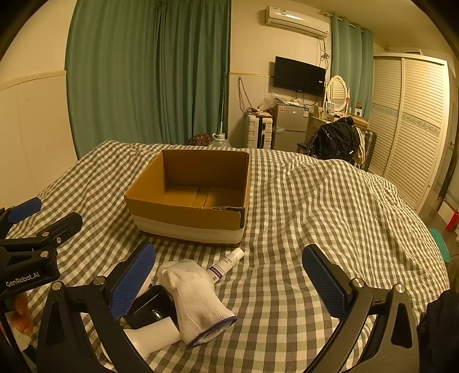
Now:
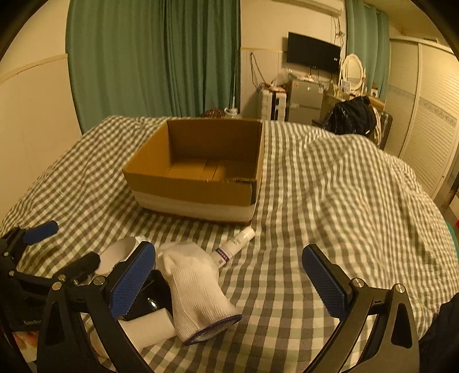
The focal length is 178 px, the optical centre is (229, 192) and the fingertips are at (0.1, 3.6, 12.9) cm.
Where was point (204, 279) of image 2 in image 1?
[204, 289]
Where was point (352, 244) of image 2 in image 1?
[331, 258]
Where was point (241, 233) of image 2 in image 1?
[231, 254]
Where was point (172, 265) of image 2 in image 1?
[176, 279]
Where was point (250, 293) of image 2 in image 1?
[242, 302]
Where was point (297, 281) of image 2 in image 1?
[282, 290]
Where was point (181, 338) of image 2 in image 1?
[185, 341]
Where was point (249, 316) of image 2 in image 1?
[242, 319]
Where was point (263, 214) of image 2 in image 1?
[251, 236]
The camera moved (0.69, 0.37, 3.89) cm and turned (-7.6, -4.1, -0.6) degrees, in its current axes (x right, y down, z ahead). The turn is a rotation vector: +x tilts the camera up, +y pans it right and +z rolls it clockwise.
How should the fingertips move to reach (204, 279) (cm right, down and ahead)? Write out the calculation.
Same point in image 1: (204, 289)
Lens distortion: too large to triangulate
Estimated depth ~ 14.7 cm
Right of the camera ~ -2.2 cm
Down from the camera ~ 7.9 cm
Offset = (right, down, depth) - fingertips = (-2.2, 7.9, 14.7) - (0.1, 3.6, 12.9) = (-2.3, 4.3, 1.8) cm
Is that point where the fingertips would close? no
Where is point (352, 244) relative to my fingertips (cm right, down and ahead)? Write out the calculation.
Same point in image 1: (331, 258)
Lens distortion: too large to triangulate
Estimated depth ~ 17.8 cm
Right of the camera ~ 15.7 cm
Down from the camera ~ 6.6 cm
Offset = (right, down, depth) - fingertips = (15.7, 6.6, 17.8) - (0.1, 3.6, 12.9) = (15.6, 3.0, 4.9) cm
Is that point where the fingertips would close? no
